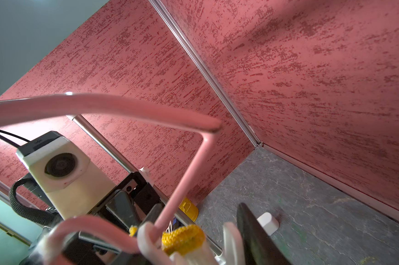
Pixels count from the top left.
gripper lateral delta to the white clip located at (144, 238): 2.4cm left
